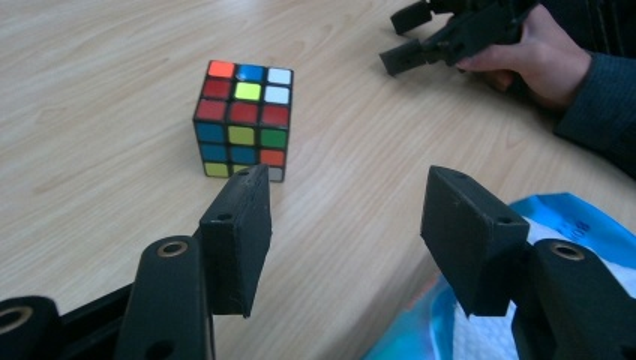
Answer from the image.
Query: Range to the surface at x=395, y=125?
Options: 28.7 centimetres | 18.3 centimetres
Result: 28.7 centimetres
Query: Let me check the distance from the surface at x=395, y=125 to the surface at x=578, y=246.
Options: 6.7 centimetres | 12.4 centimetres | 22.8 centimetres
Result: 22.8 centimetres
Query: What depth does the camera see the surface at x=578, y=246 at?
Options: 3.3 centimetres | 0.7 centimetres | 1.6 centimetres | 6.8 centimetres
Result: 6.8 centimetres
Query: Compute the depth of the surface at x=197, y=15 in camera coordinates.
Options: 52.0 centimetres | 80.4 centimetres | 33.6 centimetres
Result: 33.6 centimetres
Query: depth check: the surface at x=147, y=126 vs the surface at x=101, y=273, which is farther
Options: the surface at x=101, y=273 | the surface at x=147, y=126
Result: the surface at x=147, y=126
